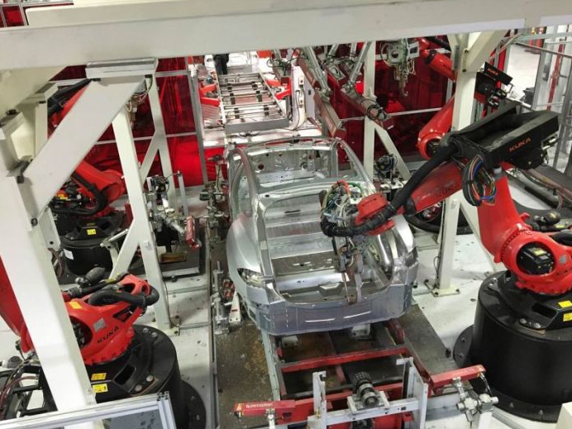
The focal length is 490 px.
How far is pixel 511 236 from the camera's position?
378 centimetres

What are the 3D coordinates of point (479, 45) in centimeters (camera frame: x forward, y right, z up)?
(424, 169, 147)

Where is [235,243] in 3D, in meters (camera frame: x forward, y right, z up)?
(4.53, -0.46, -0.27)

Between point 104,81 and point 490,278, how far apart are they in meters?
3.93

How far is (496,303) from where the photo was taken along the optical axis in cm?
424

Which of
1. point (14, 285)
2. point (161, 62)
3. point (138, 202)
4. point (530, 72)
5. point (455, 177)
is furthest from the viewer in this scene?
point (530, 72)

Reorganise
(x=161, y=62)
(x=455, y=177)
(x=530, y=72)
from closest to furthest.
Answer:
(x=455, y=177) → (x=161, y=62) → (x=530, y=72)

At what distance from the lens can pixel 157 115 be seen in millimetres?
6335

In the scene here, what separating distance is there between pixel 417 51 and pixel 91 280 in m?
3.86

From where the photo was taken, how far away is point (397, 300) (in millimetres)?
4229

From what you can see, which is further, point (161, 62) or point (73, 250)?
point (161, 62)

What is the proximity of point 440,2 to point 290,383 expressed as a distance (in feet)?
11.0

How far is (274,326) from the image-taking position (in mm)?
4133

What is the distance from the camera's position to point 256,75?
37.4ft

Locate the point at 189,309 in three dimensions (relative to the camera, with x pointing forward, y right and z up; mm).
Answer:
(5764, -1137, -1123)

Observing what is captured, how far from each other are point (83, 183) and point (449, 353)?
15.2ft

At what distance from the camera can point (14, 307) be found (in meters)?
2.96

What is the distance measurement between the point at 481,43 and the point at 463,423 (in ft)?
10.8

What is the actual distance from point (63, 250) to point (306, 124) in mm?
5329

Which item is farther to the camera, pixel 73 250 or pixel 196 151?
pixel 196 151

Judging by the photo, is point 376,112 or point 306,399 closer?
point 306,399

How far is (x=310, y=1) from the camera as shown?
2012 millimetres

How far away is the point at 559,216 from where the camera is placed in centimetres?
441
